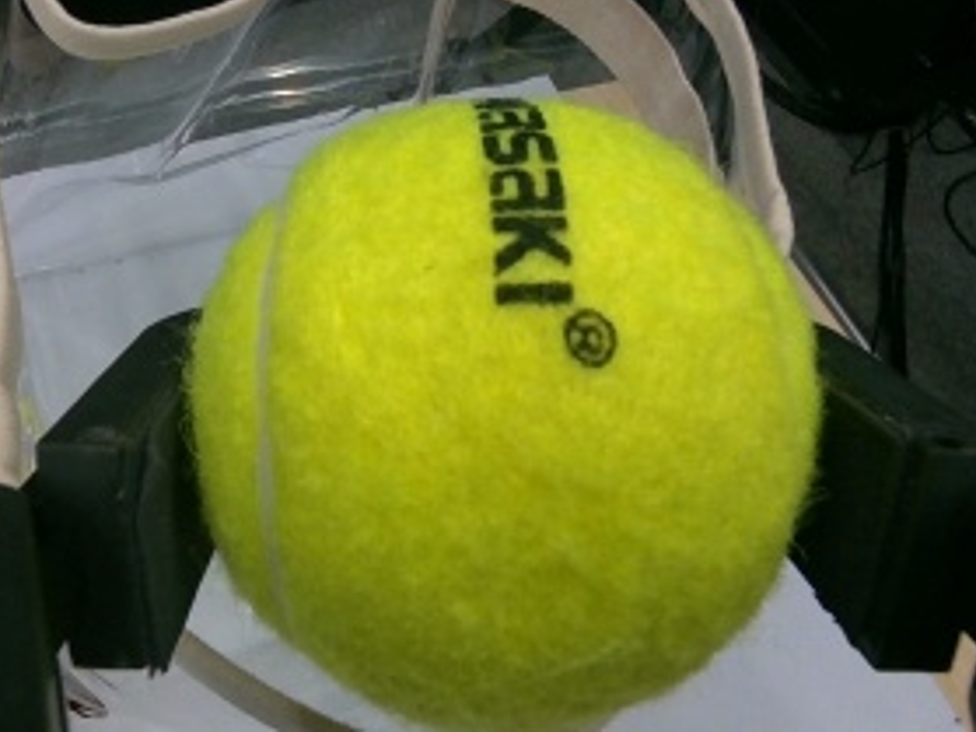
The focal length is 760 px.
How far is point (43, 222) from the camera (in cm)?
37.9
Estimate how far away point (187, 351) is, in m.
0.087
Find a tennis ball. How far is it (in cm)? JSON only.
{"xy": [505, 390], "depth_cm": 6.0}
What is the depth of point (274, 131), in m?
0.419
